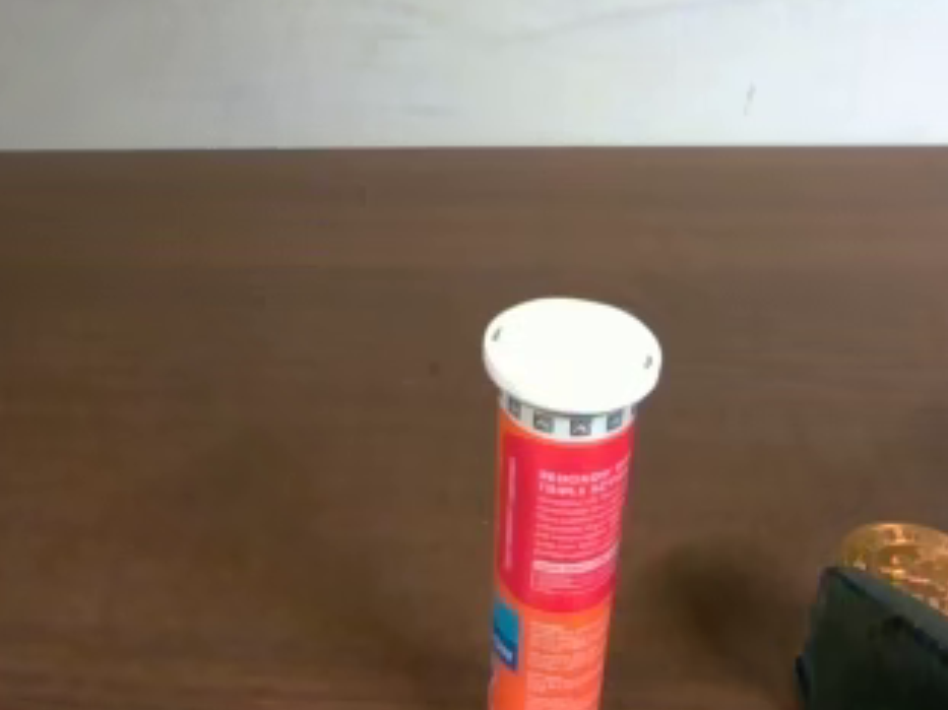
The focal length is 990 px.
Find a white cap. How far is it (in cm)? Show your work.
Position in the image: (568, 351)
Edge pixels: (486, 356), (659, 356)
Size in pixels = 659 - 486 = 173 px
Physical size ≈ 3.2 cm
Depth = focal length × physical size / size in pixels = 990 × 3.2 / 173 = 18.3 cm
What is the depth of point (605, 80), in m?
0.592
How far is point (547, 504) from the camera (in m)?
0.188
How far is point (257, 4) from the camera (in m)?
0.598
